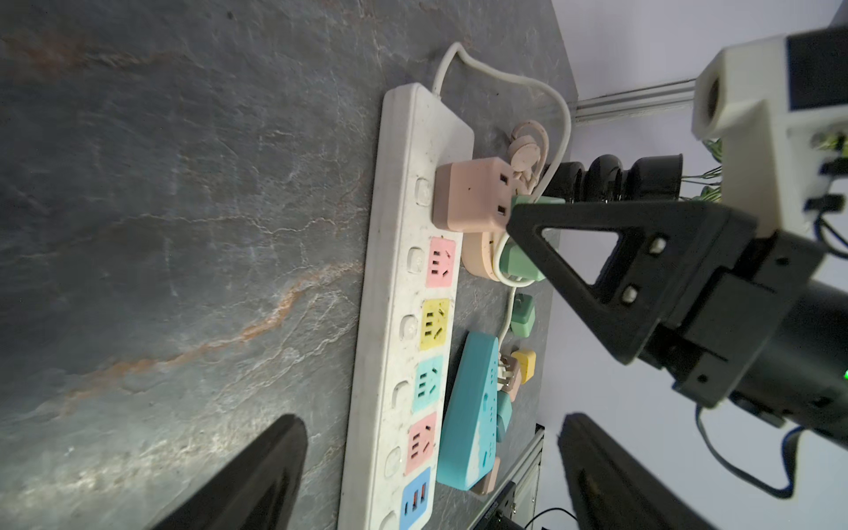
[request] what sideways move puts the gripper in line with the plug at (475, 184) in inches? Number only. Positive means right.
[reply] 1.1
[request] State the lateral offset of the white power strip with respect to the gripper tips. Measure in inches. Number only. Positive means right.
[reply] -0.5
[request] What's the camera's distance to the plug at (475, 184) in inches? Number only.
[reply] 7.1
